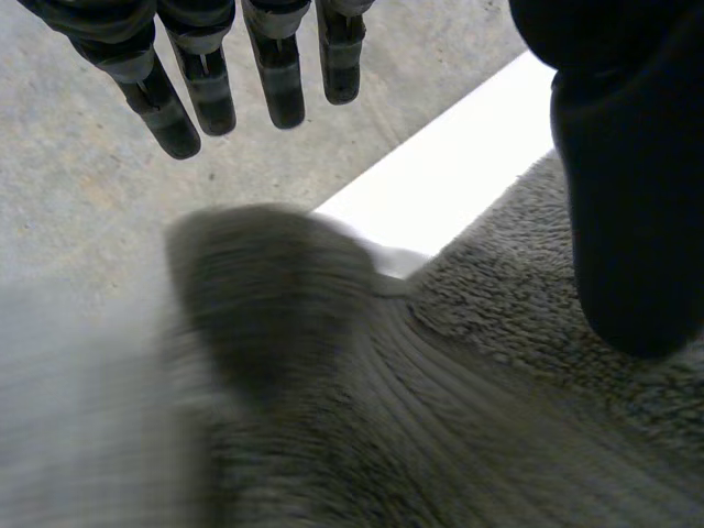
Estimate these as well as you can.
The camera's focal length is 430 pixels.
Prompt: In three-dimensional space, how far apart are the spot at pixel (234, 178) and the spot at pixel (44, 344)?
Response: 26.8 centimeters.

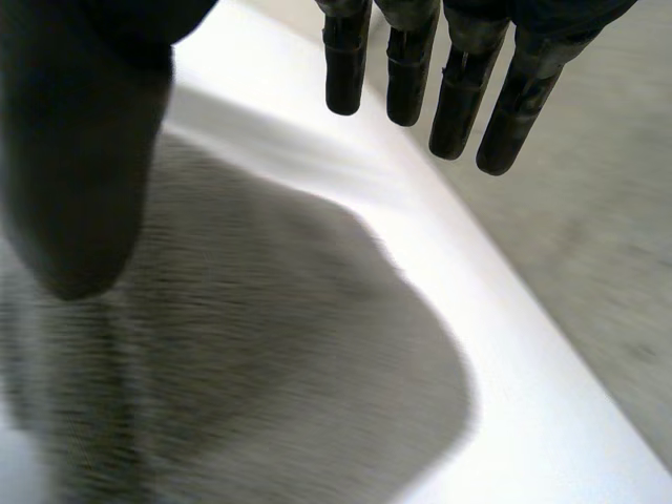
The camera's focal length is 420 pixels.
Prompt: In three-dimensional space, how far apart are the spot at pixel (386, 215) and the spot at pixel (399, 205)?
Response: 5.8 centimeters.

